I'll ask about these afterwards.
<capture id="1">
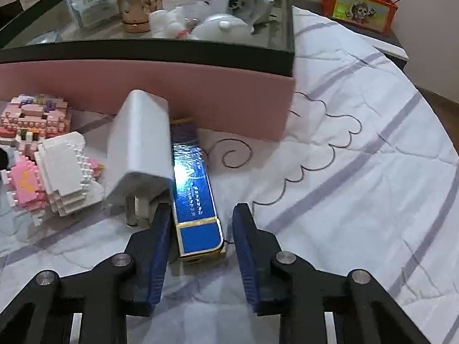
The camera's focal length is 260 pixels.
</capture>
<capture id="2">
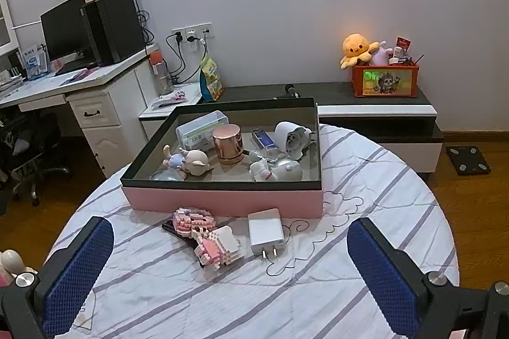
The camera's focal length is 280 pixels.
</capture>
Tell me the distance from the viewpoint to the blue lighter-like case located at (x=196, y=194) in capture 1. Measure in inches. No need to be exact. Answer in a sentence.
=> The depth is 5 inches.
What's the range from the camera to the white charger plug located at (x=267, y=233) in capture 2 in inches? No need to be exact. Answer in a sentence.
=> The white charger plug located at (x=267, y=233) in capture 2 sits about 12 inches away.
